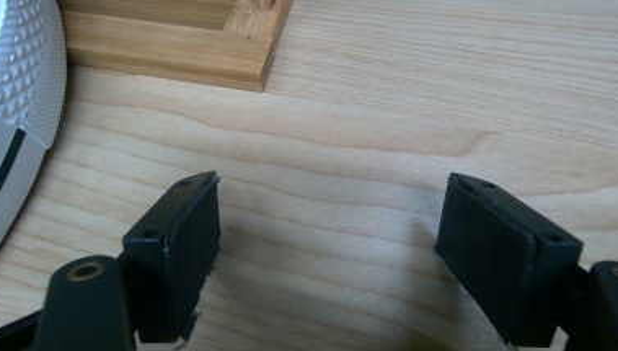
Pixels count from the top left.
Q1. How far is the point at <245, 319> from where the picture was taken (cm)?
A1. 9.6 cm

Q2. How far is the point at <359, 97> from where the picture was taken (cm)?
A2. 13.8 cm

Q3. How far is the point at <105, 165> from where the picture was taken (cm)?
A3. 11.9 cm

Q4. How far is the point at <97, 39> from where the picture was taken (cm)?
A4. 13.6 cm

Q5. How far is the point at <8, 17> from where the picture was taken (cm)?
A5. 10.1 cm

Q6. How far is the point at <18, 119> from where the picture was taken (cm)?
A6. 10.0 cm

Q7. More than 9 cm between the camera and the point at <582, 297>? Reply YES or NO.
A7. NO

